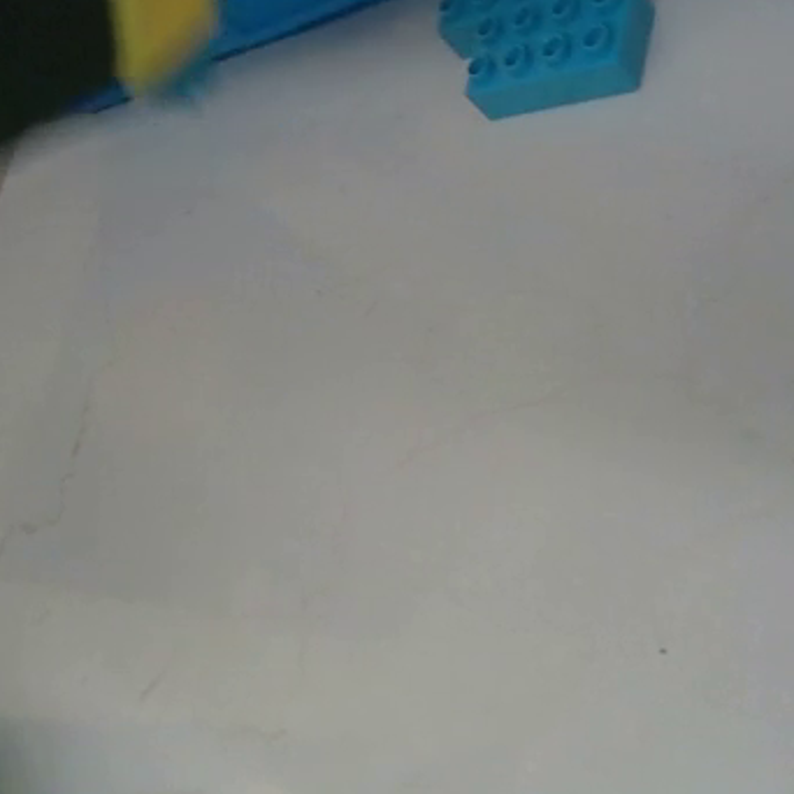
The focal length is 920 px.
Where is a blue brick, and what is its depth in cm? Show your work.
Pixel: (572, 52)
Edges: (469, 67), (651, 31)
Size in pixels = sqrt((651 - 469)^2 + (67 - 31)^2) = 186 px
Actual size ≈ 6.7 cm
Depth = focal length * actual size / size in pixels = 920 * 6.7 / 186 = 33.1 cm
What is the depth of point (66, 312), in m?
0.545
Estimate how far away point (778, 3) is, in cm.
29.2
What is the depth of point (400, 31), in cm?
40.5
